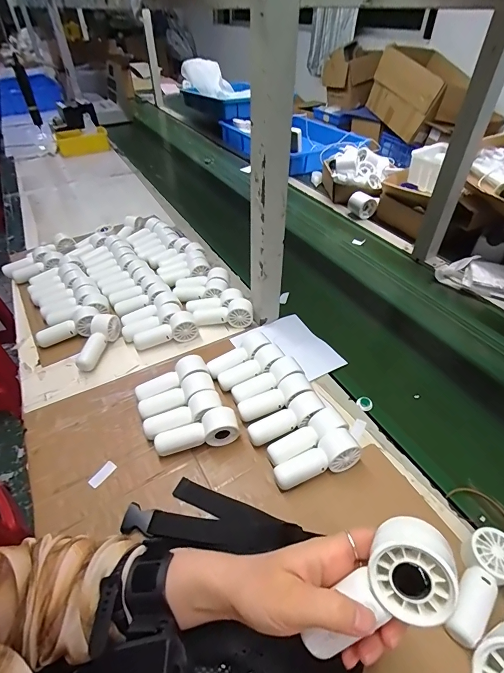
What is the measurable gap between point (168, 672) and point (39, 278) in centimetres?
72.8

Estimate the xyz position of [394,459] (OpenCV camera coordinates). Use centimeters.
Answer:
(19.1, 16.4, 47.5)

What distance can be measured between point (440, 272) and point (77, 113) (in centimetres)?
148.8

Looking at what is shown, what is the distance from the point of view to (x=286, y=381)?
0.518 meters

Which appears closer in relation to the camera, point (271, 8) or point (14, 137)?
point (271, 8)

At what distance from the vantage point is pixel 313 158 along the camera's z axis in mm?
1227

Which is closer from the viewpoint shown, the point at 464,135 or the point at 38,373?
the point at 38,373

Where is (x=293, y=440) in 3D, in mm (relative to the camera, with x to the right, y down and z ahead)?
(54, 135, 463)

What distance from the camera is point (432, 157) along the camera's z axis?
3.002 ft

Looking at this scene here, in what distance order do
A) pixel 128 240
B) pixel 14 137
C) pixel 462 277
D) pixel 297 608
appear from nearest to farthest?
pixel 297 608, pixel 462 277, pixel 128 240, pixel 14 137

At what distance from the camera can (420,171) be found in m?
0.927

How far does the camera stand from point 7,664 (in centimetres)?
20.5

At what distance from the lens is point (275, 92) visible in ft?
1.424

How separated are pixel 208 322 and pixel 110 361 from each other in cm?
18.1

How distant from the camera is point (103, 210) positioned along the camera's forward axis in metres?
1.174

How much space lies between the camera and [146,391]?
523 millimetres

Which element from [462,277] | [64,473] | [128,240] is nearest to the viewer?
[64,473]

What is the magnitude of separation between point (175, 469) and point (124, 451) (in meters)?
0.075

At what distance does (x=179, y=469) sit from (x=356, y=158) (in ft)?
3.195

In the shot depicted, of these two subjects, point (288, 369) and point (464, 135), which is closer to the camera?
point (288, 369)

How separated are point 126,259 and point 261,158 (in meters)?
0.409

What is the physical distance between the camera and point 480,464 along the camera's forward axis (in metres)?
0.574

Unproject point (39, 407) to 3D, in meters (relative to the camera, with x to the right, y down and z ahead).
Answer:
(-0.322, 0.107, 0.538)
